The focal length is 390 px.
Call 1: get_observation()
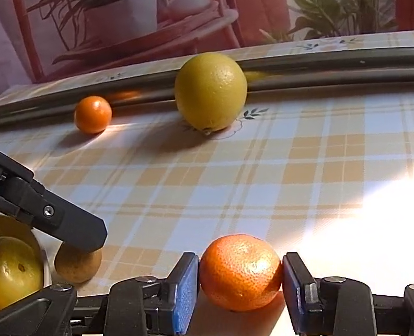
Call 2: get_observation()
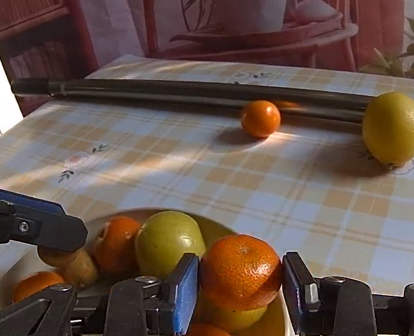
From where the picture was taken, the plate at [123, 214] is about 0.277 metres away.
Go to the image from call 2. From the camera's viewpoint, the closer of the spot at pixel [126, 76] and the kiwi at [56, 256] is the kiwi at [56, 256].
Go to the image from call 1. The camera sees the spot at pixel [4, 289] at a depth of 0.168 metres.
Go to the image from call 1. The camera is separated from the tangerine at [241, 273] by 0.138 metres.
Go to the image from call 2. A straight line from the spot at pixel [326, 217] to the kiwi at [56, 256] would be 0.184 metres long.
